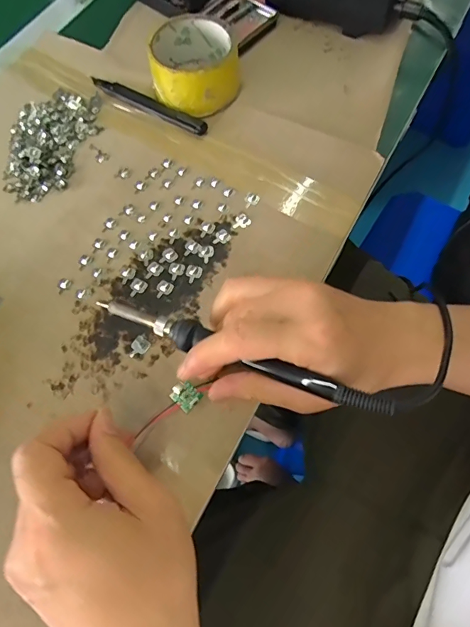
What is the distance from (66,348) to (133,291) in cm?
6.8

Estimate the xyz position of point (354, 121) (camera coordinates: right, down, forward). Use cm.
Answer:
(11.5, -18.4, 40.8)

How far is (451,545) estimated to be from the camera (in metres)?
0.32

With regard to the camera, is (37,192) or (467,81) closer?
(37,192)

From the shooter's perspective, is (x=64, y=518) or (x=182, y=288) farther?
(x=182, y=288)

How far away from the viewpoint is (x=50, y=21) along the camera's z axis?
49.4cm

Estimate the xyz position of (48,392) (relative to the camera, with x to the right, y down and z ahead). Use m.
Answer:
(-0.138, 0.058, 0.315)

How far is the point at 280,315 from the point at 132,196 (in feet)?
0.67

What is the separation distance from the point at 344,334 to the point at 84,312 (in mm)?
206

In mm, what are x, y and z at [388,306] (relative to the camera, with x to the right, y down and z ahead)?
(110, -5, 302)

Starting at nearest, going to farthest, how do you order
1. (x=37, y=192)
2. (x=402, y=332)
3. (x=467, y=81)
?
(x=402, y=332), (x=37, y=192), (x=467, y=81)

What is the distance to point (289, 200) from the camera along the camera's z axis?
0.38 m

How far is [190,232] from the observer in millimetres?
369

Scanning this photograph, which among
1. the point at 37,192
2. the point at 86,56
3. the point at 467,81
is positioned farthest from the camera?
the point at 467,81

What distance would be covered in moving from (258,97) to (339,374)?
308 millimetres

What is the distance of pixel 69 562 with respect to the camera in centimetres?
18.2

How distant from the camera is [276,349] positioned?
0.804 ft

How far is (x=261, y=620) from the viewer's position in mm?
358

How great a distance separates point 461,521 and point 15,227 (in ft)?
1.45

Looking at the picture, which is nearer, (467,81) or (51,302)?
(51,302)

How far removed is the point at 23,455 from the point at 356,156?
0.36 metres

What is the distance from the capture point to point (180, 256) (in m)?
0.36

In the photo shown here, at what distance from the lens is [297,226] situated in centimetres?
37.0
